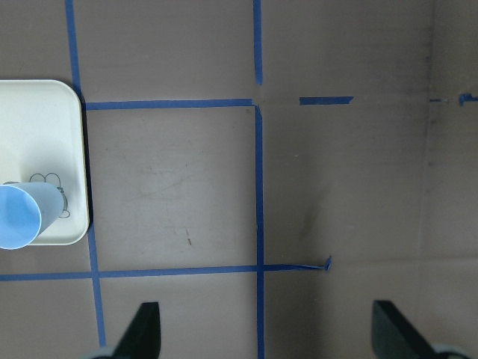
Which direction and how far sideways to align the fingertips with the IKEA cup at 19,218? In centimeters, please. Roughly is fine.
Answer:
Left by 30 centimeters.
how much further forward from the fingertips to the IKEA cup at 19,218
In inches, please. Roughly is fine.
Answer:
Around 11 inches.
